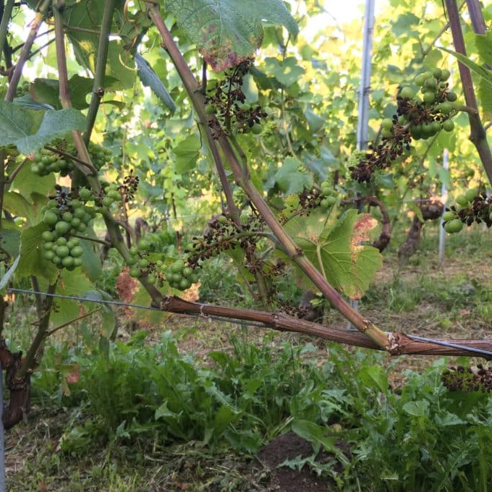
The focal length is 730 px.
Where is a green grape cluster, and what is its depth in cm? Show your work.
Location: (411, 121)
Edge pixels: (356, 179), (449, 72)
Apparent size = sqrt((449 - 356)^2 + (179 - 72)^2) = 142 px
Actual size: about 12.7 cm
Distance from the camera = focal length * actual size / apparent size = 730 * 12.7 / 142 = 65.3 cm
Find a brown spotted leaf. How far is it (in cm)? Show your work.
Location: (227, 15)
Edge pixels: (168, 9), (295, 21)
Apparent size = sqrt((295 - 168)^2 + (21 - 9)^2) = 128 px
Actual size: about 12.4 cm
Distance from the camera = focal length * actual size / apparent size = 730 * 12.4 / 128 = 70.7 cm
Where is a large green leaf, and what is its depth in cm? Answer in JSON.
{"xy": [8, 128], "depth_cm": 71.3}
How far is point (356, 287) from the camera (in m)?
0.936
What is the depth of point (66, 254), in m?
0.829
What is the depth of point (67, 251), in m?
0.830
